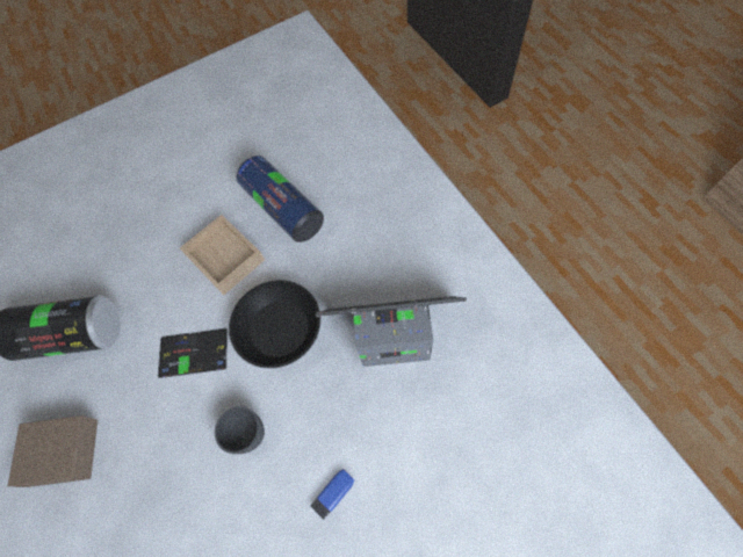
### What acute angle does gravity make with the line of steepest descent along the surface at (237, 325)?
~36°

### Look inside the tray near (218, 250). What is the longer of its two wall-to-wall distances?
~7 cm

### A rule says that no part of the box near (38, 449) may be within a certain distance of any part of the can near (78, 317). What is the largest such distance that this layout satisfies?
~8 cm

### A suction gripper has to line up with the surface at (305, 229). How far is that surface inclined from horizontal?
~89°

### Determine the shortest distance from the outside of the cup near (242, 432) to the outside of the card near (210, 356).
~6 cm

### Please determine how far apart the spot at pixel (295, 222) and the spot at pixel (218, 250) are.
~12 cm

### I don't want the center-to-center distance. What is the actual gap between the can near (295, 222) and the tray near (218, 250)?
~4 cm

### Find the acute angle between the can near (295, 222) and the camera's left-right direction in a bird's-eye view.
~48°

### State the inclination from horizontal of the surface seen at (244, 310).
~54°

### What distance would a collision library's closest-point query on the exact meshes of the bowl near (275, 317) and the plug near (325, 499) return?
~13 cm

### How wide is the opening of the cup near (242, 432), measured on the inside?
~4 cm

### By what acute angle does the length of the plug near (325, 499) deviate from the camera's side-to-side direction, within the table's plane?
~49°

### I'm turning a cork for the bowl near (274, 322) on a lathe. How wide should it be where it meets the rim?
~10 cm

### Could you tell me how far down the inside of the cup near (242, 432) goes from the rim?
~3 cm

